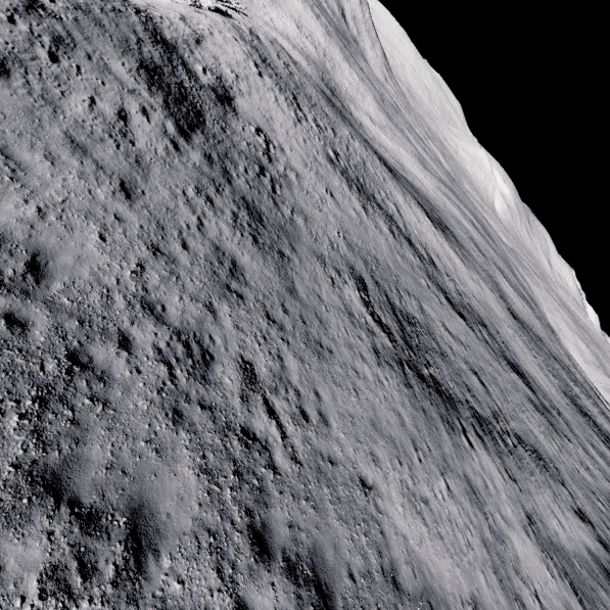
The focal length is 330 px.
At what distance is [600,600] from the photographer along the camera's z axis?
15100 millimetres

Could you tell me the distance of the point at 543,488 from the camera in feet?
60.2

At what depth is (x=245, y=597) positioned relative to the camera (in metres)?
6.14

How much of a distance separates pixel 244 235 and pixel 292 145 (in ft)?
41.4

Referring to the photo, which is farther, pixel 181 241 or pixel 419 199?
pixel 419 199

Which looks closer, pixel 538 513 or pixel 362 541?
pixel 362 541

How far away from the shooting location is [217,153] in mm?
14954

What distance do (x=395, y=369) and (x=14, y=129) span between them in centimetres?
1553

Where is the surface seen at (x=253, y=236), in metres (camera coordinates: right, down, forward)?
(-2.13, -2.87, 13.54)

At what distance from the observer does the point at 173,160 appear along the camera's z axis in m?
12.4

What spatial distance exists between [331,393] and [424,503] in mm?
4689

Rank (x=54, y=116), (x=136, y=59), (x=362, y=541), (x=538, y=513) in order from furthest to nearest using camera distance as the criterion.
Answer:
1. (x=538, y=513)
2. (x=136, y=59)
3. (x=54, y=116)
4. (x=362, y=541)

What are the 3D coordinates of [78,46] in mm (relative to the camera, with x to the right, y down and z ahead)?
(-8596, -9814, 12038)

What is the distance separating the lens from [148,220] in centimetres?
993

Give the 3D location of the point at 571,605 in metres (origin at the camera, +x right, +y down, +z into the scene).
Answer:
(10.53, 11.84, 13.36)

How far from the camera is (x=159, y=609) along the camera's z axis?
17.3 ft

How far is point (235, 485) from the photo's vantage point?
721 cm

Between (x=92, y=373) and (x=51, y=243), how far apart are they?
11.0ft

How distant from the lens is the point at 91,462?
225 inches

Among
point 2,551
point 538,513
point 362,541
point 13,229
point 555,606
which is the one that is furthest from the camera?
point 538,513

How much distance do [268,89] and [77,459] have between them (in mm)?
27934

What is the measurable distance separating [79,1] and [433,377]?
24.2m

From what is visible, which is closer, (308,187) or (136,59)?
(136,59)
